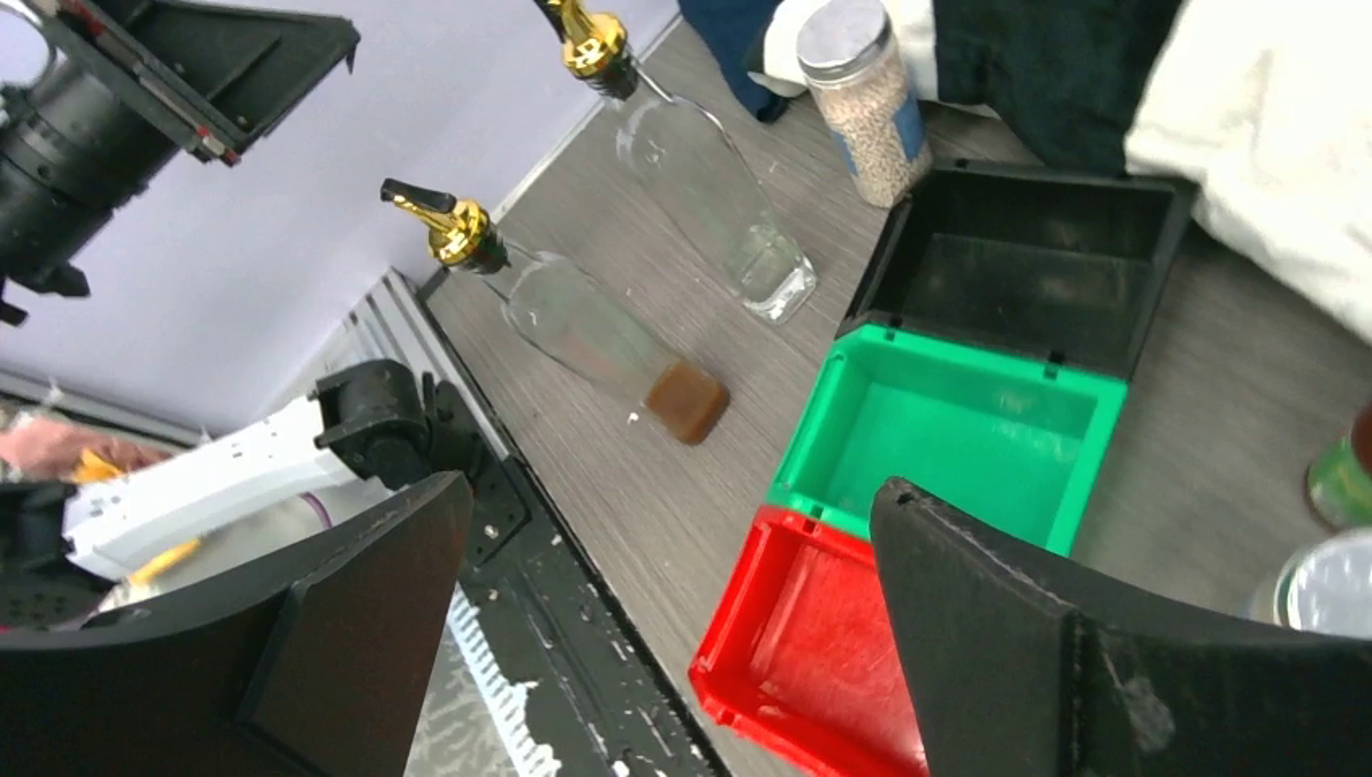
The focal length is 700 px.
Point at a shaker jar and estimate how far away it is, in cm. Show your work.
Location: (845, 41)
Edge pixels: (825, 119), (908, 82)
Apparent size = √((908 - 825)² + (119 - 82)²) = 91 px
Actual size ≈ 5.5 cm
Distance = focal length · actual size / apparent size = 700 · 5.5 / 91 = 42.3 cm
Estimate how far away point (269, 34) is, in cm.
32.2
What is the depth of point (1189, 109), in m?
0.332
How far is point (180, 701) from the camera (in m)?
0.063
